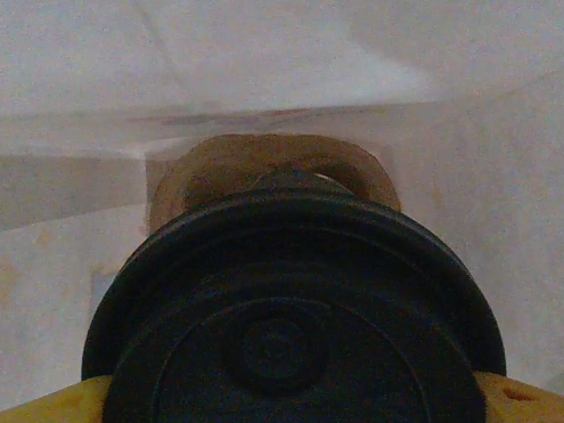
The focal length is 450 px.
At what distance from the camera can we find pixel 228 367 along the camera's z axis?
0.075 meters

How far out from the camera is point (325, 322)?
0.073 metres

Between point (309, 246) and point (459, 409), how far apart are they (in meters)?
0.038

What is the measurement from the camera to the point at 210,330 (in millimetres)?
74

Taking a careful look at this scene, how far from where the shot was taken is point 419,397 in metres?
0.075

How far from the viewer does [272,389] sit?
2.98 inches

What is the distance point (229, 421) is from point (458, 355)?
41mm

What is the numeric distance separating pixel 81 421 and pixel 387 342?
0.171 ft

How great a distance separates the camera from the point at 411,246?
8.2cm

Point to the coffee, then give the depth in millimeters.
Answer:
(292, 359), 74 millimeters

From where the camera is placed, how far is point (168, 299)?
8.1cm

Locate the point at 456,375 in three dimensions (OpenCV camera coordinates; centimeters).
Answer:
(2.9, 2.8, 7.4)

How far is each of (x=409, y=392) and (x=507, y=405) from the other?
1.7 centimetres

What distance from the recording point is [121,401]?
2.96 inches

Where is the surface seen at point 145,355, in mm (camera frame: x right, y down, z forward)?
(-23, 24, 73)
